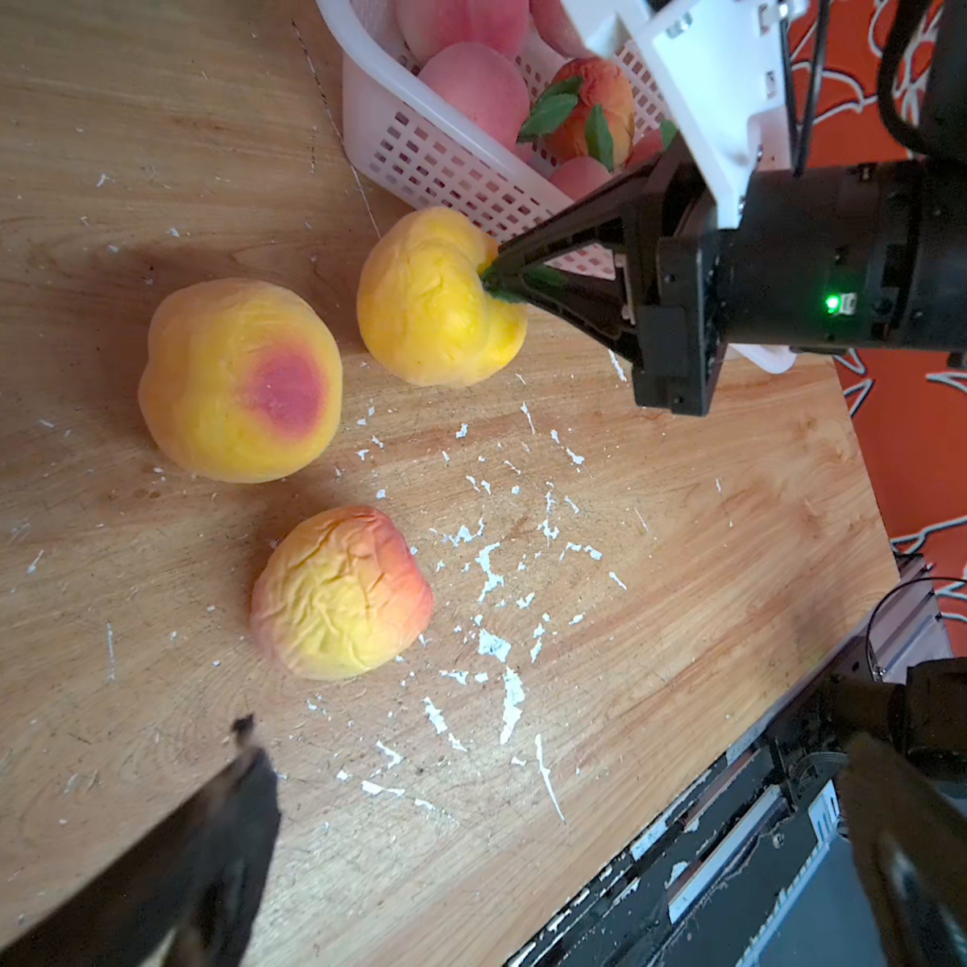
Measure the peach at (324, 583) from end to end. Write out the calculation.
Real size: about 6.4 cm
Edges: (295, 526), (370, 669)
Size in the image = sqrt((370 - 295)^2 + (669 - 526)^2) = 161 px
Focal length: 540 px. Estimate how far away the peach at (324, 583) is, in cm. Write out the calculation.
Distance = focal length * real size / size in the image = 540 * 6.4 / 161 = 21.5 cm
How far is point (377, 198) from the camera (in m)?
0.333
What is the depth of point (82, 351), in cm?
23.2
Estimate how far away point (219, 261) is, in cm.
27.2
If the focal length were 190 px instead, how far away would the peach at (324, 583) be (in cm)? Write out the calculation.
Distance = focal length * real size / size in the image = 190 * 6.4 / 161 = 7.6 cm
